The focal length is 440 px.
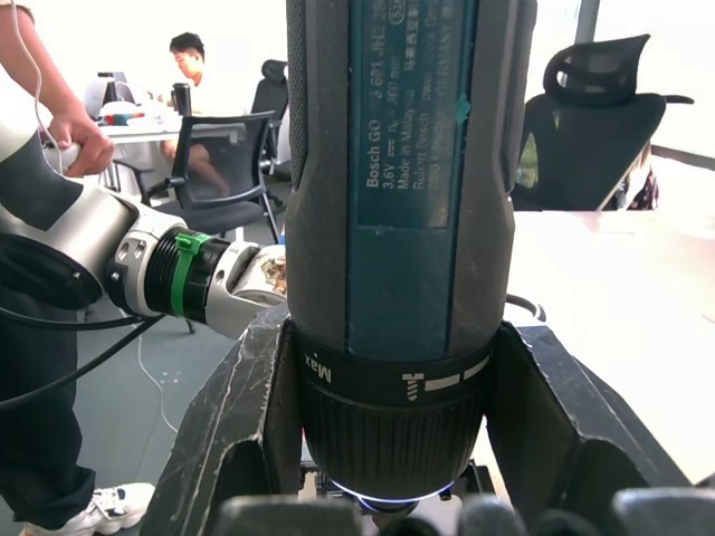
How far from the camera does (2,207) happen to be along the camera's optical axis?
0.758ft

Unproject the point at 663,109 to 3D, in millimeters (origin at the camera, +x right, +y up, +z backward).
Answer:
(689, 347, -986)

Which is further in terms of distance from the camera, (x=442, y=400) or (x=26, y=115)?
(x=26, y=115)

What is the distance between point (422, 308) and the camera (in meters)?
0.065

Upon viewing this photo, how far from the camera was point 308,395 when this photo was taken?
78 millimetres

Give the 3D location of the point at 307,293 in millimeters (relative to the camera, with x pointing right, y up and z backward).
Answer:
(-8, -5, -70)

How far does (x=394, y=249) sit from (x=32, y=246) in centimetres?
25.3

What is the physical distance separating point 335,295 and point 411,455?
33 mm

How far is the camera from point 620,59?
3.490 feet

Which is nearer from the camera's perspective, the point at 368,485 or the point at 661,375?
the point at 368,485

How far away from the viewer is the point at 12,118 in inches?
8.85

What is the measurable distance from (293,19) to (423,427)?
0.220 ft

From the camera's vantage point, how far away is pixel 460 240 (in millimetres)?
63

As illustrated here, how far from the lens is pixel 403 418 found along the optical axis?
7.2 centimetres

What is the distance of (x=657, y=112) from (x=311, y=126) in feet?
3.919

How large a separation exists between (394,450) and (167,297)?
0.221 metres

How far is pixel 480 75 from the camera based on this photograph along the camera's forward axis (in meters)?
0.058

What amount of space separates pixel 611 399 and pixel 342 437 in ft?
0.142

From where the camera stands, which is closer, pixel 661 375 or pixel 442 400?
pixel 442 400

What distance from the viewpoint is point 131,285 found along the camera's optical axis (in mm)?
256

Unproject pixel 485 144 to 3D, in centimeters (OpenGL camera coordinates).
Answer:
(1.8, 1.7, -6.1)

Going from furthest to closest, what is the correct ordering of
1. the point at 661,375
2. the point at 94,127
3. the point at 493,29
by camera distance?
the point at 94,127, the point at 661,375, the point at 493,29

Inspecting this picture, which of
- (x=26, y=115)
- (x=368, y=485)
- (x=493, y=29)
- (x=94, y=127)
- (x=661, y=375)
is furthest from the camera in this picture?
(x=94, y=127)
